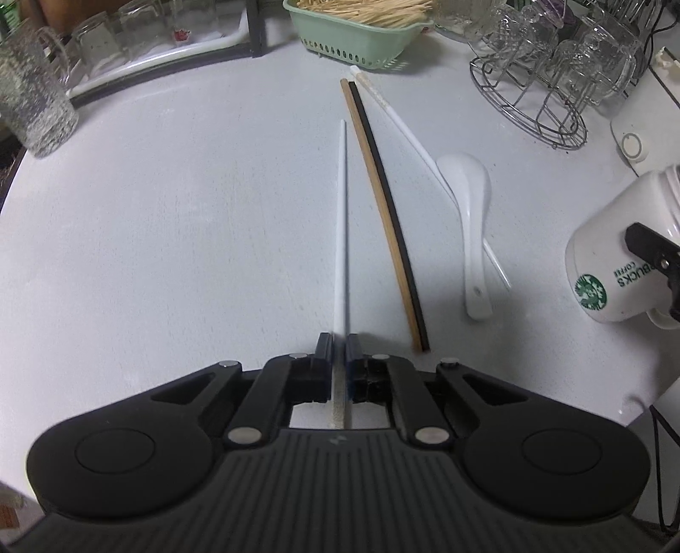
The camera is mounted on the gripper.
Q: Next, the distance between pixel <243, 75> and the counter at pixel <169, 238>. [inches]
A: 7.3
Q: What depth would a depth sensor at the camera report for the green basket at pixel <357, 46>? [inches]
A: 9.6
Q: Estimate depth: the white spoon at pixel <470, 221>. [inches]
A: 8.1
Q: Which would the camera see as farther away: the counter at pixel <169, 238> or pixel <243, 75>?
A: pixel <243, 75>
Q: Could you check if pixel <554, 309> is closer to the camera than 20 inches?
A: Yes
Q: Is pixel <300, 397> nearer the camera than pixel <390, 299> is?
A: Yes
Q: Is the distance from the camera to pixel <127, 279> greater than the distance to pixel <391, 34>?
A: No
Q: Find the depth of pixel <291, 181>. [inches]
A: 8.6
